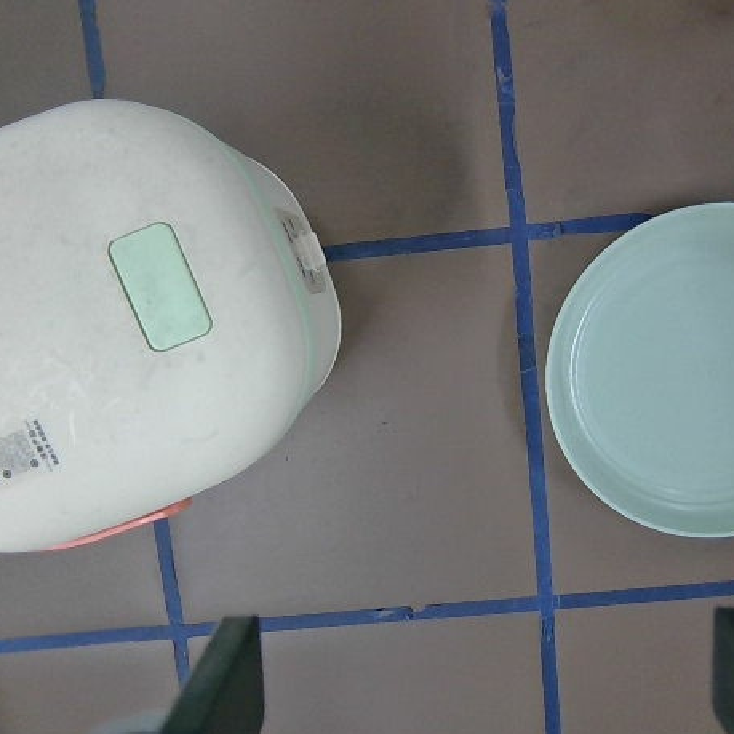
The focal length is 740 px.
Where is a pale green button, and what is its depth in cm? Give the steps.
Location: (147, 258)
Endpoints: (136, 230), (183, 341)
Apparent span = √((183 − 136)² + (341 − 230)²) = 121 px
True span ≈ 4.4 cm
Distance = focal length × true span / apparent span = 740 × 4.4 / 121 = 26.9 cm
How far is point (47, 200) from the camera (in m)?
0.27
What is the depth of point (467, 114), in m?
0.45
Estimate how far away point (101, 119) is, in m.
0.28
